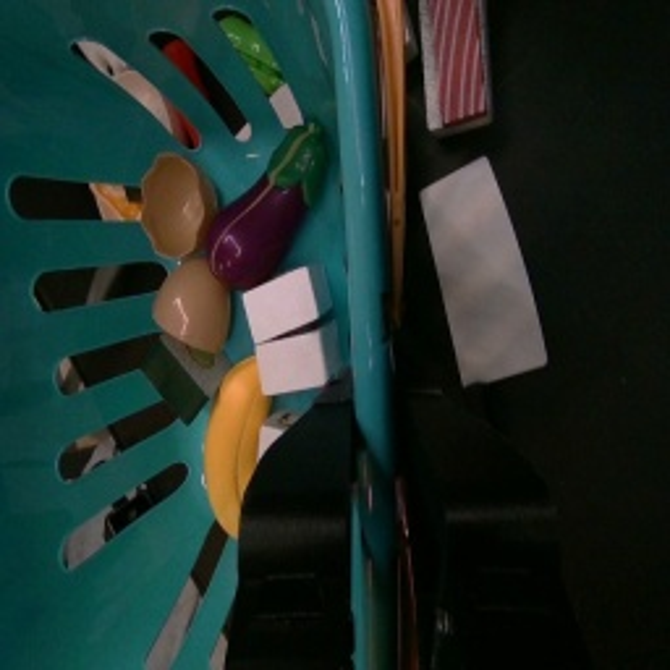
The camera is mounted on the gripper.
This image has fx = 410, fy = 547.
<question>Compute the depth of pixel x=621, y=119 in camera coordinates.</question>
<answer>Approx. 22.3 centimeters</answer>
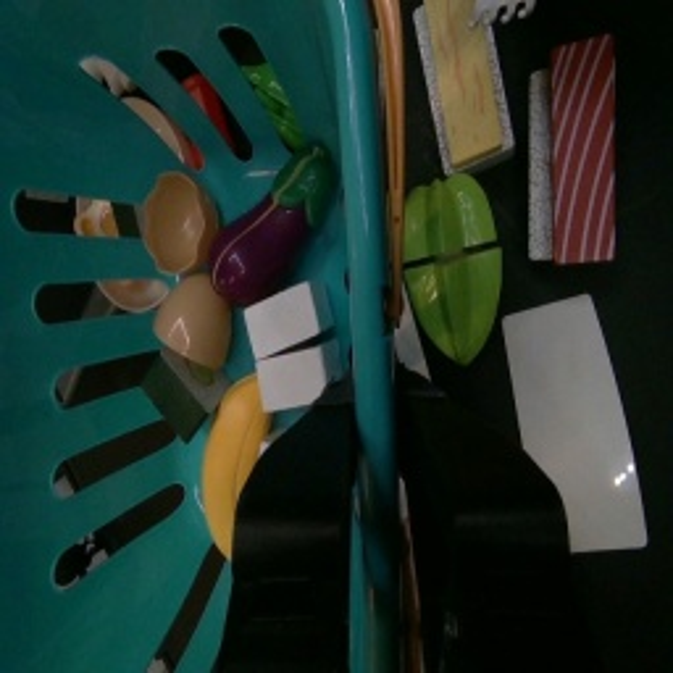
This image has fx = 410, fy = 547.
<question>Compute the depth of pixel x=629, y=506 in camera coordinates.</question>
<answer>Approx. 21.7 centimeters</answer>
